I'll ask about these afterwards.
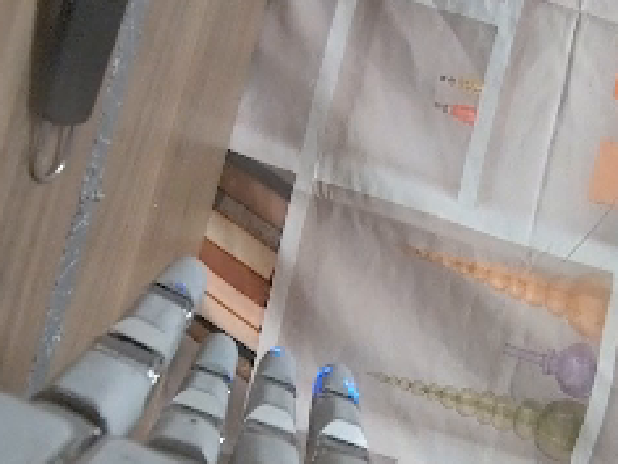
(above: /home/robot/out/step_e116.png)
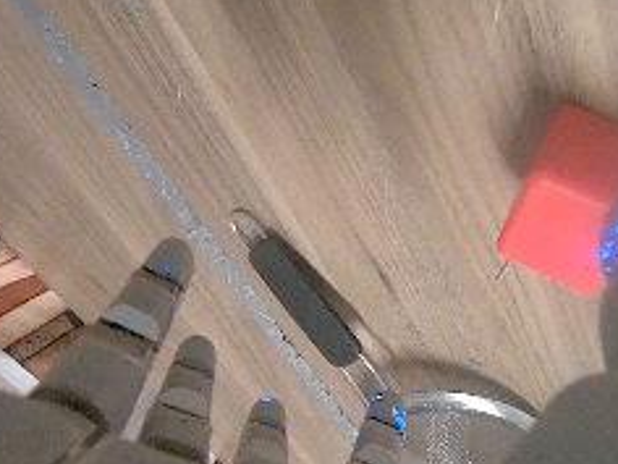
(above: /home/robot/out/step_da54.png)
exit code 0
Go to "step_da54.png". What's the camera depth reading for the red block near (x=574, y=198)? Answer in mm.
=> 192 mm.
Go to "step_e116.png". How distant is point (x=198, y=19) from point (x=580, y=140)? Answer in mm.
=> 362 mm.
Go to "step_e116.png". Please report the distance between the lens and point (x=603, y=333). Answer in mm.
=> 519 mm.
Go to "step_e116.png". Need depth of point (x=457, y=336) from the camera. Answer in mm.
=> 522 mm.
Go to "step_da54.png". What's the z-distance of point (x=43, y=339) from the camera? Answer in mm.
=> 564 mm.
